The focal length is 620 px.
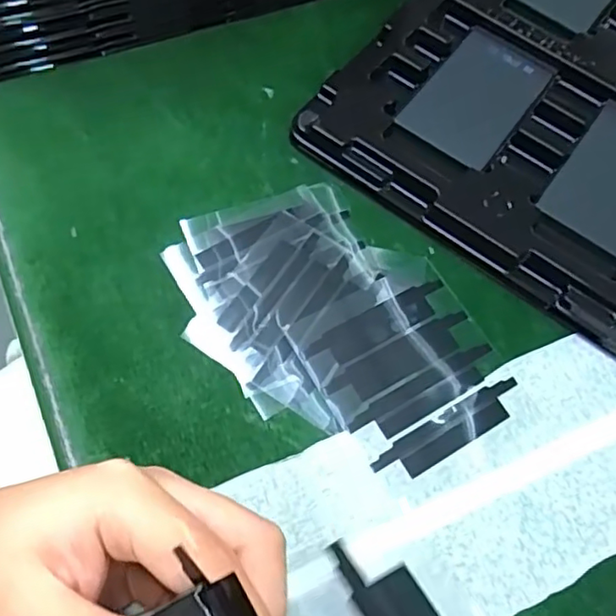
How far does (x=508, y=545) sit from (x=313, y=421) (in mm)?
94

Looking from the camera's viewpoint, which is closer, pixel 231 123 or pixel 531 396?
pixel 531 396

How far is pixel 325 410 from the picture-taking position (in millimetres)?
267

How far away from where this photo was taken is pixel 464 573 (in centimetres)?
24.5

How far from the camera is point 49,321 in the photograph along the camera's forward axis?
27.0 centimetres

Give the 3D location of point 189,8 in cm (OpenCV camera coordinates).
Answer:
(-6.5, -16.3, 33.6)

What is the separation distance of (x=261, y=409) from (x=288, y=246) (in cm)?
8.1

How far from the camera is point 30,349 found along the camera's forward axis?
0.266 metres

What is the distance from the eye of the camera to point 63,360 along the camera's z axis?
0.868 ft

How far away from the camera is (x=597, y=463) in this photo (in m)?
0.269

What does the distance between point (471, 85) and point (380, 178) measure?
82mm

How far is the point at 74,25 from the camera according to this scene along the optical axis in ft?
1.039

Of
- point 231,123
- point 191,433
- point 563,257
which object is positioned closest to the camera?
point 191,433

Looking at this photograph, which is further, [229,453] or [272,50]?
[272,50]

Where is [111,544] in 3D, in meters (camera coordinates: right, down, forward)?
(-0.054, 0.065, 0.170)

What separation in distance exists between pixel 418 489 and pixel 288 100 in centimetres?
21.5

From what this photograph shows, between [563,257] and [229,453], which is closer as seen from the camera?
[229,453]

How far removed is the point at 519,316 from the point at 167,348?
0.544 feet

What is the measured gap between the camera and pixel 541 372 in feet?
0.933

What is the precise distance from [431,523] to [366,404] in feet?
0.180

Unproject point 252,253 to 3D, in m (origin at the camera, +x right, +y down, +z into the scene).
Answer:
(-0.027, -0.026, 0.295)

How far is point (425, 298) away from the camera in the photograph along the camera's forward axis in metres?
0.295

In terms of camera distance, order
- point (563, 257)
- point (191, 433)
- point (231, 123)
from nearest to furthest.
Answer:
point (191, 433)
point (563, 257)
point (231, 123)
